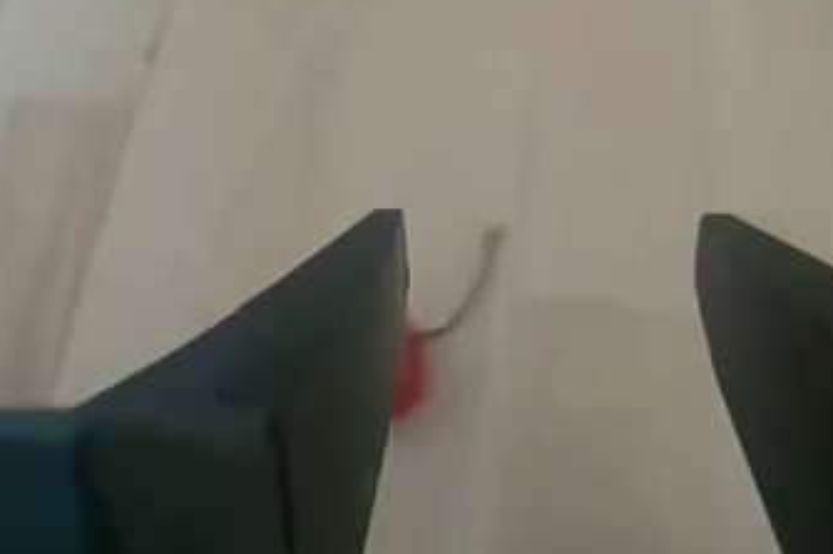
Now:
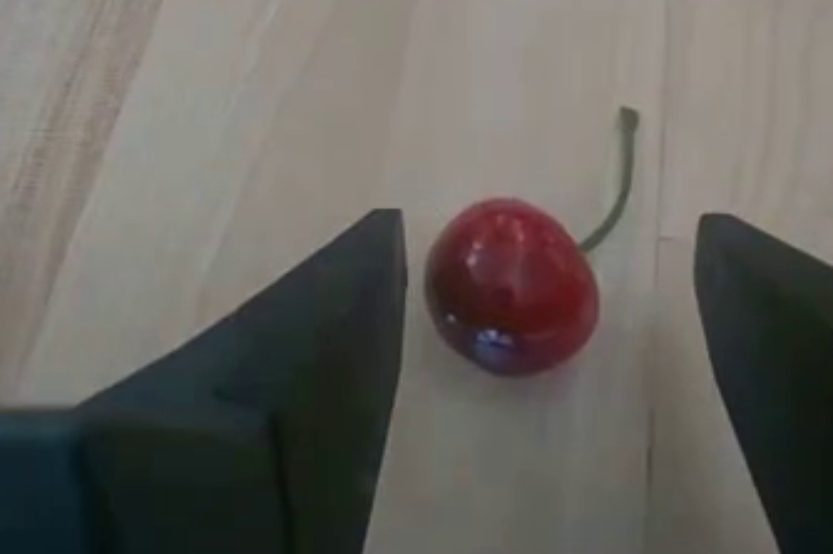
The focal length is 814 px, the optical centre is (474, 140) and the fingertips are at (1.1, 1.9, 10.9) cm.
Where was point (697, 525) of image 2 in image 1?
[558, 537]
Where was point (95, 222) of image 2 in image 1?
[87, 327]
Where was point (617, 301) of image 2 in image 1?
[480, 369]
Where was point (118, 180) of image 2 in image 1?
[100, 291]
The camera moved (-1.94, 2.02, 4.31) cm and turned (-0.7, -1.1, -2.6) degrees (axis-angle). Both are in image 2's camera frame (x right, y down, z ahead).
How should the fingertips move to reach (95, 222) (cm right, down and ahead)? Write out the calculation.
In image 1: (87, 327)
Lens distortion: small
With the camera's turn undone = (87, 327) rotated by (0.7, 1.1, 2.6) degrees = (99, 298)
Parallax in y = 298 - 222 = 76 px
Pixels from centre = 298 - 140 = 158 px
Depth = (focal length × move down - pixels from centre × move ahead) / parallax = (814 × 2.02 - 158 × 4.31) / 76 = (1644.28 - 680.98) / 76 = 963.3 / 76 = 12.7 cm
Right of the camera = (x - centre x) × depth / focal length = (95 - 474) × 12.7 / 814 = -5.9 cm
Down from the camera = (y - centre y) × depth / focal length = (222 - 140) × 12.7 / 814 = 1.3 cm
Offset = (right, down, depth) - fingertips = (-5.9, 1.3, 12.7) - (1.1, 1.9, 10.9) = (-7.0, -0.6, 1.8) cm
Is that point where the fingertips would close? no
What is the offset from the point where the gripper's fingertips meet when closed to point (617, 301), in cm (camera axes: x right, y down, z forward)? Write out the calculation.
In image 1: (480, 369)
Lens distortion: small
With the camera's turn undone = (480, 369) rotated by (0.7, 1.1, 2.6) degrees = (485, 359)
Parallax in x = 485 - 617 = -132 px
Pixels from centre = 485 - 474 = 11 px
Depth = (focal length × move right - pixels from centre × move ahead) / parallax = (814 × (-1.94) - 11 × 4.31) / (-132) = (-1579.16 - 47.41) / (-132) = -1626.57 / (-132) = 12.3 cm
Right of the camera = (x - centre x) × depth / focal length = (617 - 474) × 12.3 / 814 = 2.2 cm
Down from the camera = (y - centre y) × depth / focal length = (301 - 140) × 12.3 / 814 = 2.4 cm
Offset = (right, down, depth) - fingertips = (2.2, 2.4, 12.3) - (1.1, 1.9, 10.9) = (1.1, 0.5, 1.4) cm
Is that point where the fingertips would close? maybe
